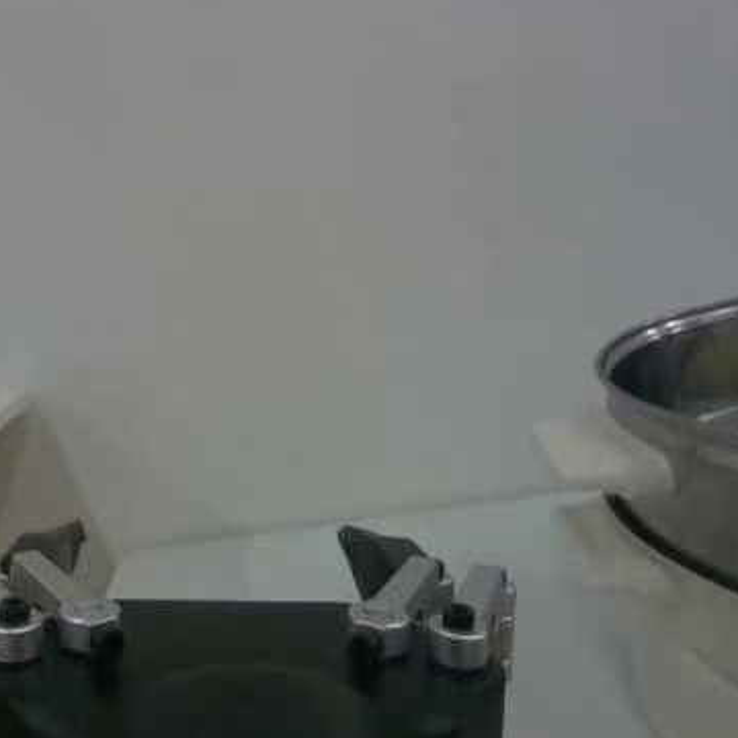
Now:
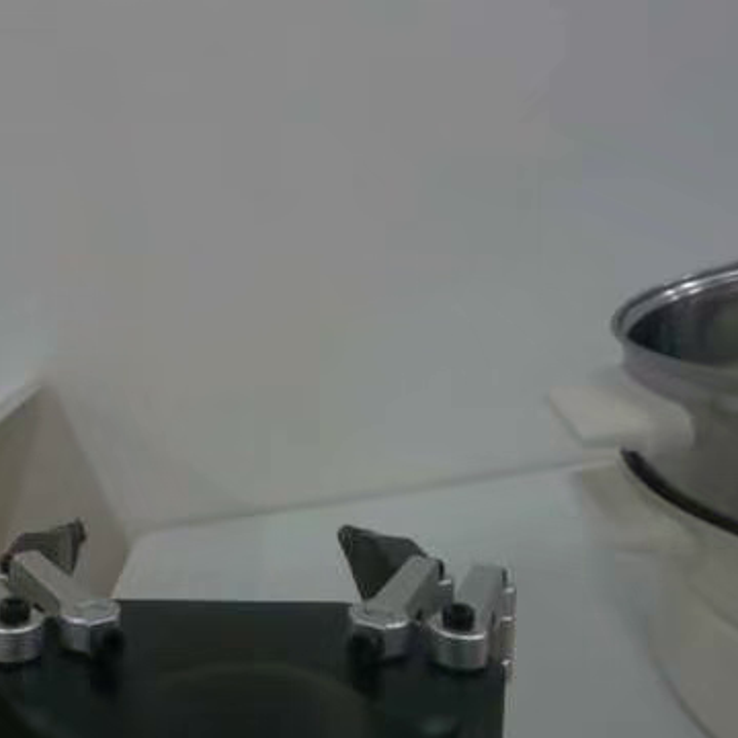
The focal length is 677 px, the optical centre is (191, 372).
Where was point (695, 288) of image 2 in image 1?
[678, 327]
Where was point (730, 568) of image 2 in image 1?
[707, 612]
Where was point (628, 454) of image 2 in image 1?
[609, 496]
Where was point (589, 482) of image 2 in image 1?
[571, 516]
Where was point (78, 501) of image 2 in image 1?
[64, 518]
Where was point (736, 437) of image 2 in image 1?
[714, 486]
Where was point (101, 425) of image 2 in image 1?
[88, 442]
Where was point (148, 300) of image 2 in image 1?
[137, 319]
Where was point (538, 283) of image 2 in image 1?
[523, 311]
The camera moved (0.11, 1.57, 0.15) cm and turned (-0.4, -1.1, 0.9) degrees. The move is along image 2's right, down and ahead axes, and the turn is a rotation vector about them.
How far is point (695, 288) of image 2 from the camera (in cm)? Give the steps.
Match in image 1: (678, 327)
Lens distortion: small
With the camera's turn undone = (678, 327) rotated by (0.4, 1.1, -0.9) degrees = (697, 314)
Shift in y = 314 - 288 = 26 px
Pixels from centre = 314 - 372 = -58 px
Depth = (focal length * move down - pixels from centre * move ahead) / shift = (677 * 1.57 - (-58) * 0.15) / 26 = (1062.89 - (-8.7)) / 26 = 1071.59 / 26 = 41.2 cm
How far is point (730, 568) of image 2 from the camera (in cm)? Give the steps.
Match in image 1: (707, 612)
Lens distortion: too large to triangulate
Depth ≈ 30.2 cm
